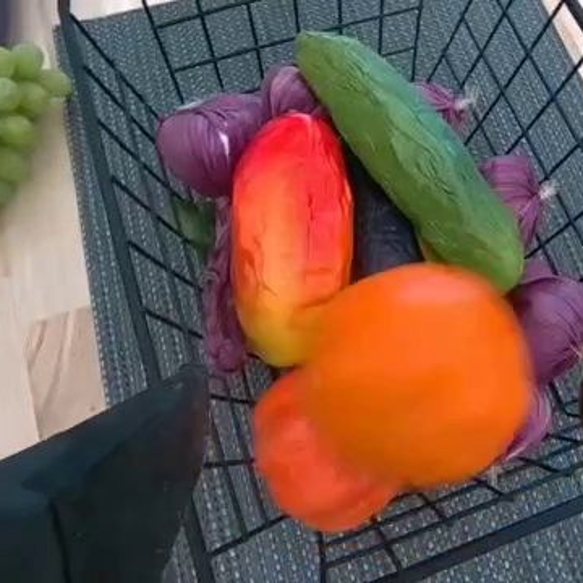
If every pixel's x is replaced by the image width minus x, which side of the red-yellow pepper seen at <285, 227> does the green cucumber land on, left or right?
Left.
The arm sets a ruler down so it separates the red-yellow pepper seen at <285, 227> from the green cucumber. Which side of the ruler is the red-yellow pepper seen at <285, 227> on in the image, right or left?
Left.
